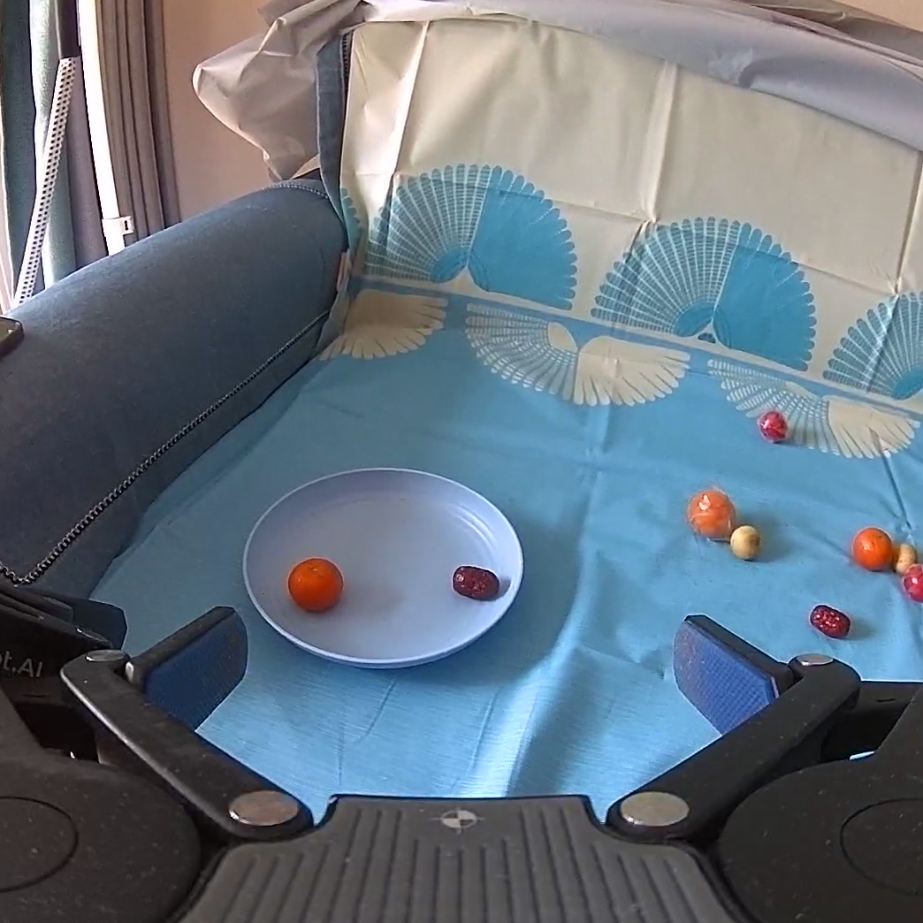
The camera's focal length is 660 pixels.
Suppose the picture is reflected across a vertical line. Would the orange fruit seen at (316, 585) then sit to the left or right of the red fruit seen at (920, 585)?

right

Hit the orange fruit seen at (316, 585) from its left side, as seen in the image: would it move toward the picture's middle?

yes

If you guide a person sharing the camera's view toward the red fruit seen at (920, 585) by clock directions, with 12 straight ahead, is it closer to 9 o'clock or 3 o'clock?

3 o'clock

